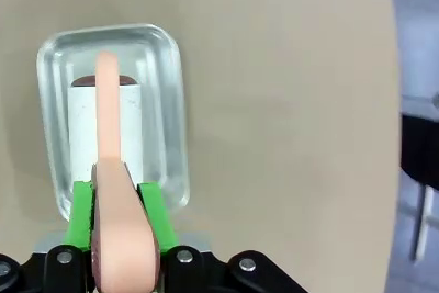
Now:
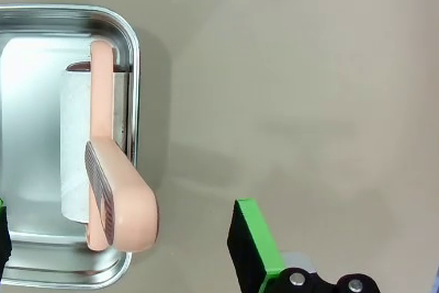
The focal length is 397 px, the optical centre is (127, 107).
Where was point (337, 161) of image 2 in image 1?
[303, 108]
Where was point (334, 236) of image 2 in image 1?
[311, 161]
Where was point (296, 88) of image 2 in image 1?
[269, 61]
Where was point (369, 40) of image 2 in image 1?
[313, 21]
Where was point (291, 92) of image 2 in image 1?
[265, 65]
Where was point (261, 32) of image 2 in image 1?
[241, 27]
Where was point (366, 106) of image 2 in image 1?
[317, 68]
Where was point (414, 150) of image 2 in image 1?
[358, 94]
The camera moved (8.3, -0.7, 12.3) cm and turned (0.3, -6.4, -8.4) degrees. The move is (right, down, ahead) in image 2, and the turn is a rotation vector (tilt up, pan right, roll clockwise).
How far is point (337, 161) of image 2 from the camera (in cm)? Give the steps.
Match in image 1: (303, 108)
Lens distortion: too large to triangulate
Depth by eye ≈ 29.7 cm
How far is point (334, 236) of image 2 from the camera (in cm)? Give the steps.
Match in image 1: (311, 161)
Lens distortion: too large to triangulate
Depth by eye ≈ 30.5 cm
